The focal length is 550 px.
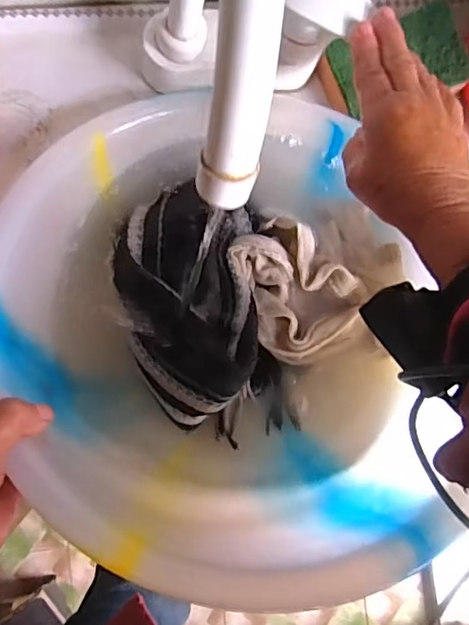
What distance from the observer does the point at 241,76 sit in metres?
0.184

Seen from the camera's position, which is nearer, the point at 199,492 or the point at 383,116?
the point at 383,116

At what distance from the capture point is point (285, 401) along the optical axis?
1.430ft

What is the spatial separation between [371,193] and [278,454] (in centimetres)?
20.6

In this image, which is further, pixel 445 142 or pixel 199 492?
pixel 199 492

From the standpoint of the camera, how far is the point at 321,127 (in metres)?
0.476

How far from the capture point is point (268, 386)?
43.6 cm

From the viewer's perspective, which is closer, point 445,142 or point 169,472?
point 445,142

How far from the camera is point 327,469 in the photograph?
1.402 ft

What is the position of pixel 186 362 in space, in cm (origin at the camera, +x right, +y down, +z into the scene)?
(-3.5, 3.6, 39.6)

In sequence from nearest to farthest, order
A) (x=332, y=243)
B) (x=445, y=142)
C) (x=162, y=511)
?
(x=445, y=142) → (x=162, y=511) → (x=332, y=243)

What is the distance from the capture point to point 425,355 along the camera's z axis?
1.043 ft

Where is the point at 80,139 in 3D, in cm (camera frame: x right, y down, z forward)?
(-10.6, -11.8, 37.9)

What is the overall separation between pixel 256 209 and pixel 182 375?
14.6cm

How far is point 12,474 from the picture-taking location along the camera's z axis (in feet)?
0.940

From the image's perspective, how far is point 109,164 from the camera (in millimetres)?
399

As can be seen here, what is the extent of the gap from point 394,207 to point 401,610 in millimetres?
1134

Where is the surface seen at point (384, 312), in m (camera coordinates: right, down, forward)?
(0.093, 0.000, 0.342)

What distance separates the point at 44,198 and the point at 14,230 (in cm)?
3.2

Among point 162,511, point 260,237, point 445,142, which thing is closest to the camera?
point 445,142

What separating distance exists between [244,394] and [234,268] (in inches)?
3.92

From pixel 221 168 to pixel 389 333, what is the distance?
179 mm

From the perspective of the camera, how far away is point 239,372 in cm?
39.9
